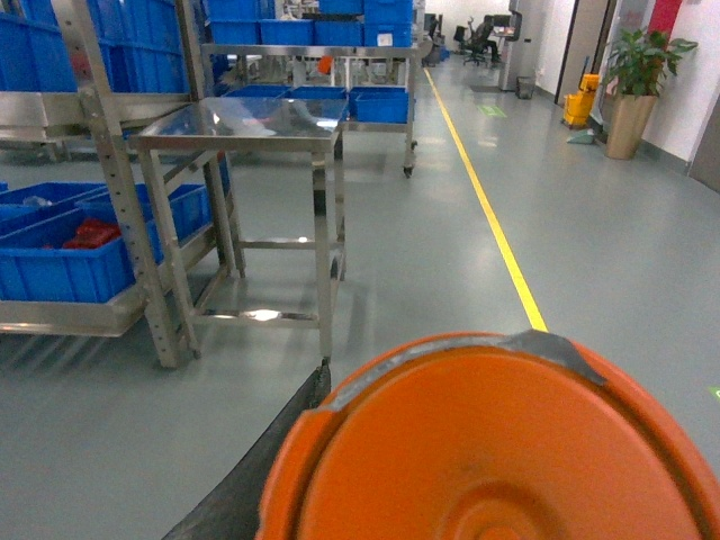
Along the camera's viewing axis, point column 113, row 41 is 133.3 cm out.
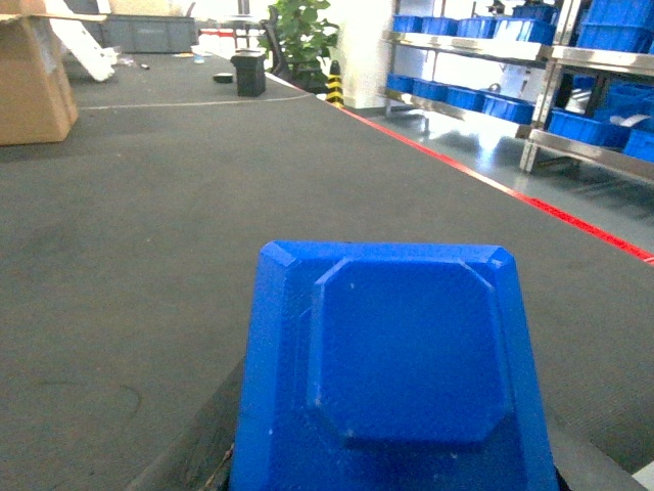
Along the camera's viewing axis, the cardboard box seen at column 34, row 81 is 85.6 cm out.
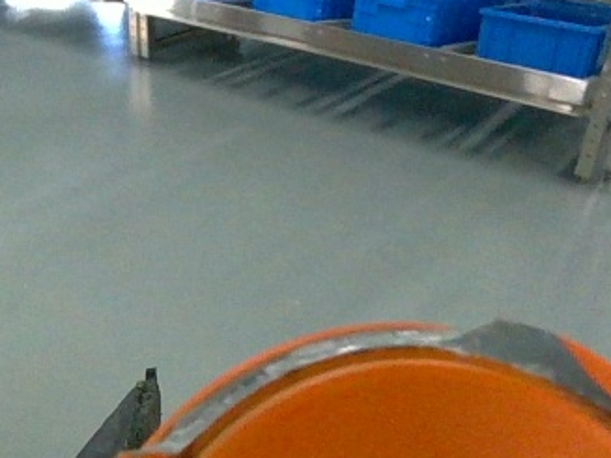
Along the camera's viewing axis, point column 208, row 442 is 8.9 cm out.
